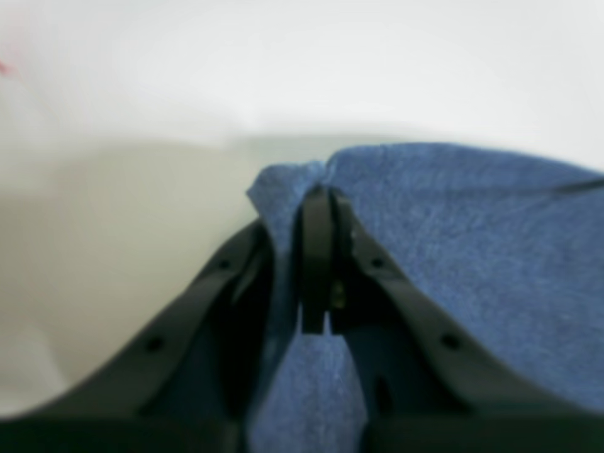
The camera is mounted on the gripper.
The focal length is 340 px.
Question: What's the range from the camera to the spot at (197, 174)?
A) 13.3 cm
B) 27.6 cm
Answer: A

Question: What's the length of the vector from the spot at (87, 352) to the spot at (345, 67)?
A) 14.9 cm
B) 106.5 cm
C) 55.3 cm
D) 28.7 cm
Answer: A

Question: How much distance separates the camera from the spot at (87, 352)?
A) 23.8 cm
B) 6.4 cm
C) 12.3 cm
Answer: C

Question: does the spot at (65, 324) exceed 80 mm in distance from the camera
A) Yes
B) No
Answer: A

